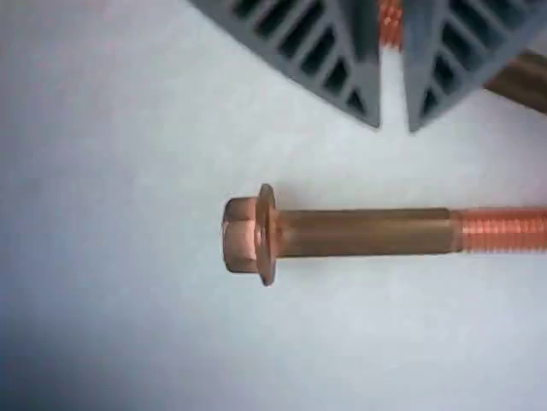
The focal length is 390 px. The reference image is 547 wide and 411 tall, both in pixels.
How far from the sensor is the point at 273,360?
0.17 metres

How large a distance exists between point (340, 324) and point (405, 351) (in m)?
0.03

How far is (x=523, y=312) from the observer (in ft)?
0.59

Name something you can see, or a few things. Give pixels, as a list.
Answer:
- orange thread [388, 16]

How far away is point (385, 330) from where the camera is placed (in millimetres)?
176

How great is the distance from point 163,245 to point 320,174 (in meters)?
0.09

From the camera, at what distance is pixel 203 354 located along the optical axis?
0.18 m

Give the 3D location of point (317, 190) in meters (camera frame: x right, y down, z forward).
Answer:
(0.023, -0.008, 0.198)

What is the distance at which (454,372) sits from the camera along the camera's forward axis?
0.559ft

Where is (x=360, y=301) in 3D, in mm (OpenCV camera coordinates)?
(41, 45, 181)

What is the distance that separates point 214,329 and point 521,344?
0.459 ft

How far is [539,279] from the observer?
18.6 cm

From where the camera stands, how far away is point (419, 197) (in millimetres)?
196

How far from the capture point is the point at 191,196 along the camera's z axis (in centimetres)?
20.0
